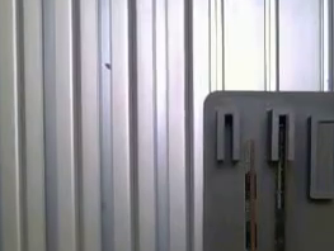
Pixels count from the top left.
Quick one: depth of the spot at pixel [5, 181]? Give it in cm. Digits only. 36.2
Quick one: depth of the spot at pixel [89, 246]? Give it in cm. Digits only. 35.3
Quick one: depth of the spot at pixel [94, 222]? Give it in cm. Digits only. 35.4
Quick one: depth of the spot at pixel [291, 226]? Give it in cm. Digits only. 33.4
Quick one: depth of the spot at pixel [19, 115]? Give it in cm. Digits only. 36.6
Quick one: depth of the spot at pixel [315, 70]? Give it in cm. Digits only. 35.3
